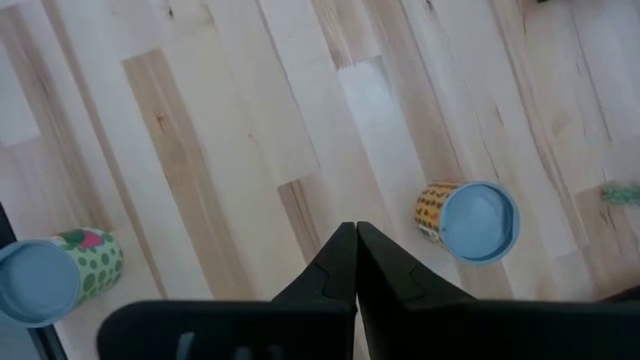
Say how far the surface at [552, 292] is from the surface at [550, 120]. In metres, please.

0.168 m

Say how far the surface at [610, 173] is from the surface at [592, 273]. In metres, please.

0.100 m

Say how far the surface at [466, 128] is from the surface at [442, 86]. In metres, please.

0.045 m

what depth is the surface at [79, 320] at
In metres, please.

0.294 m

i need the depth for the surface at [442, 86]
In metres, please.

0.301 m

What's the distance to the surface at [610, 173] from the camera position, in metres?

0.311 m

